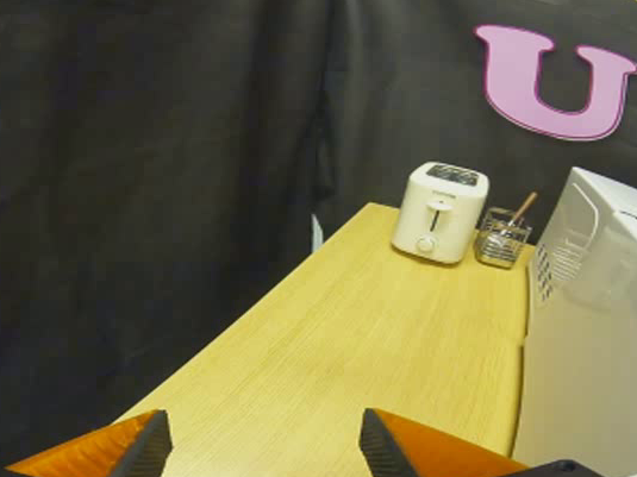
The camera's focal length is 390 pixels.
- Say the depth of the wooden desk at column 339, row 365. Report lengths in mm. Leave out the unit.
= 378
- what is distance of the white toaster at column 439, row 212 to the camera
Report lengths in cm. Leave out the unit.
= 55.0
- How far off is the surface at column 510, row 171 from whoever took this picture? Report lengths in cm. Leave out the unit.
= 67.5
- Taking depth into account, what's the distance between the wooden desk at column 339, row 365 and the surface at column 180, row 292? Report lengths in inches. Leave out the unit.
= 12.3
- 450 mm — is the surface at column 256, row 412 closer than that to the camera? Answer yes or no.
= Yes
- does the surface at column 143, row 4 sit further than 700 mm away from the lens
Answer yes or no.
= No
